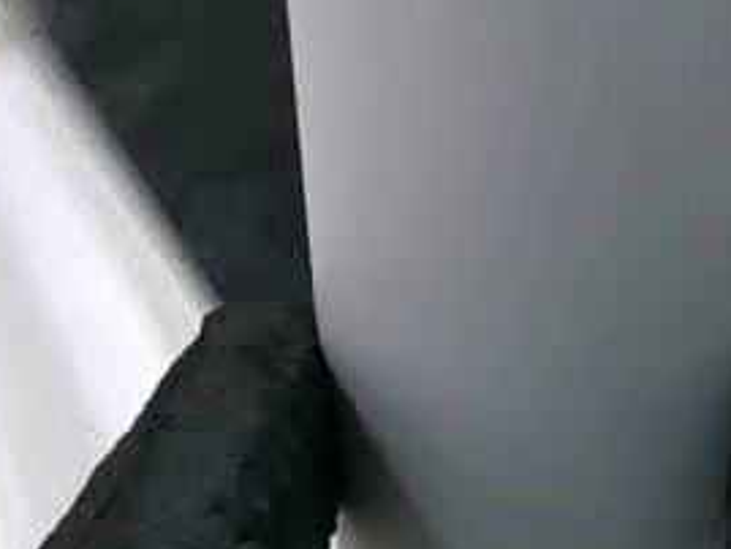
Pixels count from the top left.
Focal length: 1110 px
Guess how far pixel (607, 341) is from the lens. Report lengths in centimetres. 7.3 cm
Guess how far the leg near (539, 107) is from the lens. Report lengths in centimetres. 6.7 cm
So how far is pixel (612, 487) from the leg near (539, 107)? Report lengths in centimetres. 3.0 cm
What distance separates pixel (300, 447) from the camera? Report lengths in centimetres. 7.9 cm
Range to pixel (566, 178)? Report lengths in centimetres. 6.8 cm
Where along the depth axis is pixel (626, 354), counting from the camera? Report lengths in centimetres. 7.4 cm
Under 9 cm from the camera, pixel (577, 251)? yes
What's the depth to pixel (612, 487)? Report lengths in centimetres. 8.0 cm
